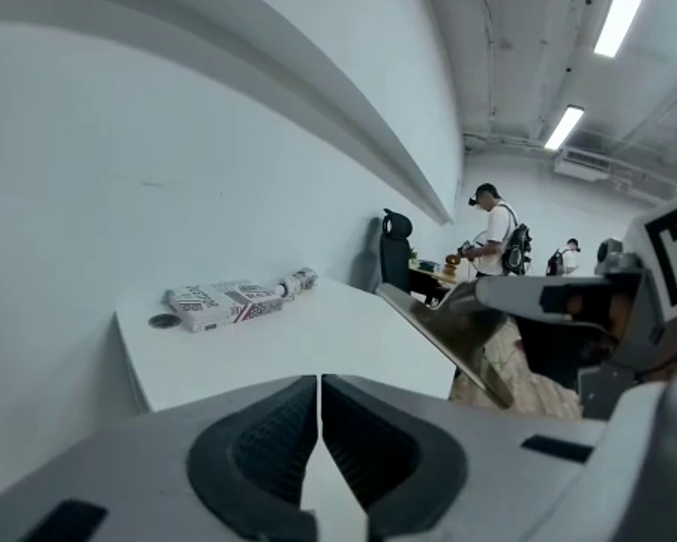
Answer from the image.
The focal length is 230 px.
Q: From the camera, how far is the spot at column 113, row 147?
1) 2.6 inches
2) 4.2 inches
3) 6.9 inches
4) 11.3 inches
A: 4)
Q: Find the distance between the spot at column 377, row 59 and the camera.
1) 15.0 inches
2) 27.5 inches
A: 2)
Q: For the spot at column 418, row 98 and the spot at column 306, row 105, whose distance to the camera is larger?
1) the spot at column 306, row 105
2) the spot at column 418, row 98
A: 2)
